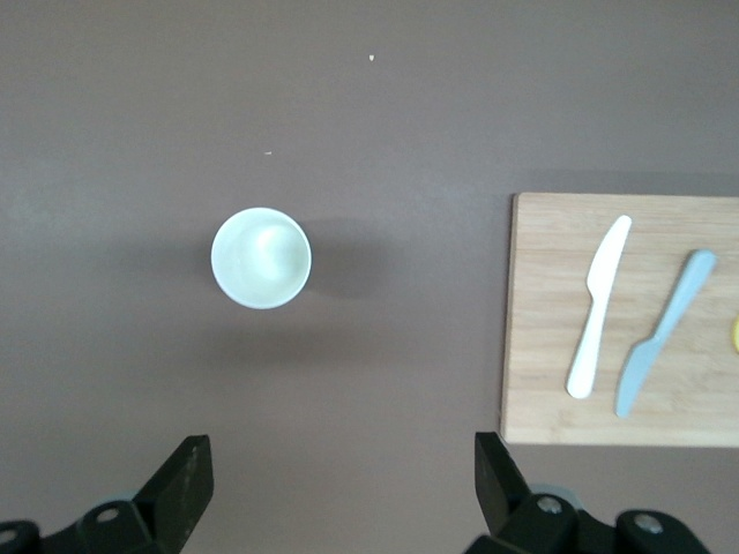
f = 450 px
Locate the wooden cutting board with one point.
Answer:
(553, 381)
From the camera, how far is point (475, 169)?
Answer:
approximately 413 mm
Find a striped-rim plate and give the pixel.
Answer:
I don't see any striped-rim plate in this image.
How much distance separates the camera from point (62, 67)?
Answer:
approximately 401 mm
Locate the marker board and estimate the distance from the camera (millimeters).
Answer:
I'd need a view that shows the marker board, and this one doesn't.
